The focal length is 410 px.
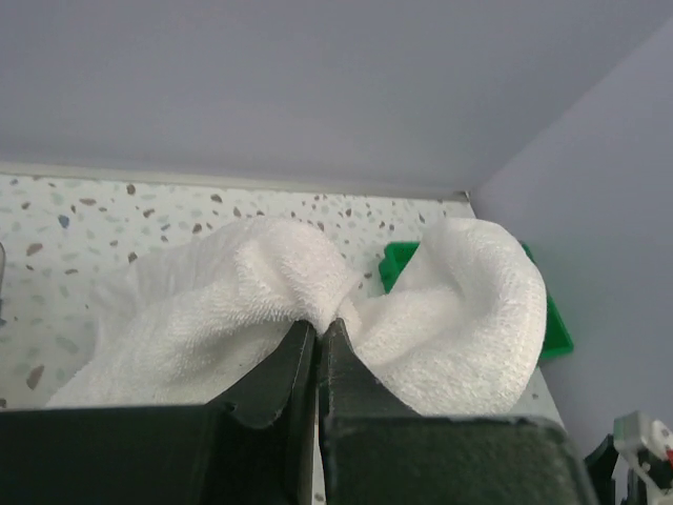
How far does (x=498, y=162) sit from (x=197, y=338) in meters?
0.899

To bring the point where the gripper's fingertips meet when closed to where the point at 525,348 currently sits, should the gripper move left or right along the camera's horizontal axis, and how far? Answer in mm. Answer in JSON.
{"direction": "right", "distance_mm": 68}

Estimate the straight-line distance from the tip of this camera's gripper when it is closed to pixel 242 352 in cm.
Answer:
3.5

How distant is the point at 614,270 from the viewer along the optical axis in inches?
29.07

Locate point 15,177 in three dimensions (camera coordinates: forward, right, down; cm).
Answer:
(55.9, -45.3, -10.9)

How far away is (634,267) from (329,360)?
799 mm

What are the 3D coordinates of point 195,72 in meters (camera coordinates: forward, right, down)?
(0.522, -0.190, -0.236)

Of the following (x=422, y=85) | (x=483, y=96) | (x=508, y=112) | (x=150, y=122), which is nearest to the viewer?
(x=150, y=122)

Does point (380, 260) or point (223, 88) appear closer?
point (223, 88)

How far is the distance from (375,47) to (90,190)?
18.00 inches

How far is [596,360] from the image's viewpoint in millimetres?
765

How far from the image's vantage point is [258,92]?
57.6cm

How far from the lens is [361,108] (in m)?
0.657

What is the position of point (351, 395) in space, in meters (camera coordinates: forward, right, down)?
(0.078, 0.002, 0.027)

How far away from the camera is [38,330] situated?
0.486 meters

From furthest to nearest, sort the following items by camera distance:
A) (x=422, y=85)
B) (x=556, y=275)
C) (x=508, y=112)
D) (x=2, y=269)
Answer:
(x=556, y=275), (x=508, y=112), (x=422, y=85), (x=2, y=269)

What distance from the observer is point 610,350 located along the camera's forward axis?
745mm

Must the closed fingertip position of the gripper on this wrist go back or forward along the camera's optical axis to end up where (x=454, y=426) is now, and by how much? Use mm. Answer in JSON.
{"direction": "back", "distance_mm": 116}

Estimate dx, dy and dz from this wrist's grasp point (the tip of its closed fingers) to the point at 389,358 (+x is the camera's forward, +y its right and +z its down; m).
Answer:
(0.000, 0.025, 0.013)

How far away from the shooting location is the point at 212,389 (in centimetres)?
16.0

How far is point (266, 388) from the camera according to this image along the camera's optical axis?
3.23 inches

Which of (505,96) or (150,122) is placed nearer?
(150,122)

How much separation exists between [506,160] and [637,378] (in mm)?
498

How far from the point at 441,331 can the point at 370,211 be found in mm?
680

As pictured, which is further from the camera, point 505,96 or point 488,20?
point 505,96

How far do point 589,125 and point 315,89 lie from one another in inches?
21.10

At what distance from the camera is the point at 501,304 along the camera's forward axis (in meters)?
0.141
